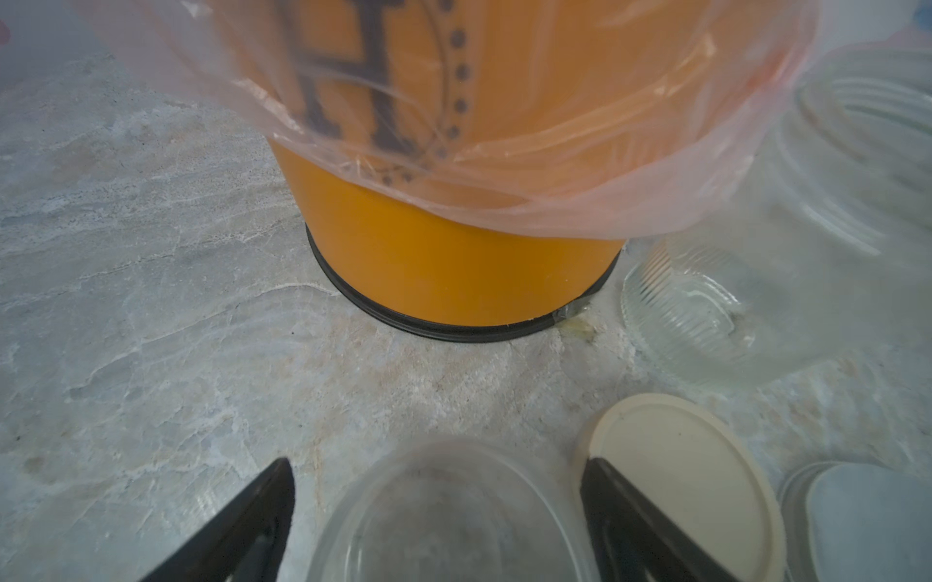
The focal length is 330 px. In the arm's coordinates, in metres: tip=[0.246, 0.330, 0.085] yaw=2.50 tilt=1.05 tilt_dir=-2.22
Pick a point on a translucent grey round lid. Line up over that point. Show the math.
Translucent grey round lid: pixel (451, 512)
Where the gripper would land: (445, 494)
Offset right in the picture ~ 0.003 m
Offset up in the picture ~ -0.007 m
Picture right, in the arm's axes = (cos(yaw), sin(yaw)) = (cos(2.50), sin(2.50)) = (-0.801, 0.598)
Picture up, in the arm's axes = (-sin(yaw), cos(yaw)) = (-0.598, -0.801)
Move = offset right * picture right + offset up * picture up = 0.003 * (-0.801, 0.598) + (-0.007) * (-0.598, -0.801) = (0.002, 0.007) m
Target = tip + move = (0.246, 0.330) + (0.002, 0.007) = (0.248, 0.337) m
Length of the move = sqrt(0.002**2 + 0.007**2) = 0.007 m
Already lined up (within 0.02 m)? 0.007 < 0.02, so yes
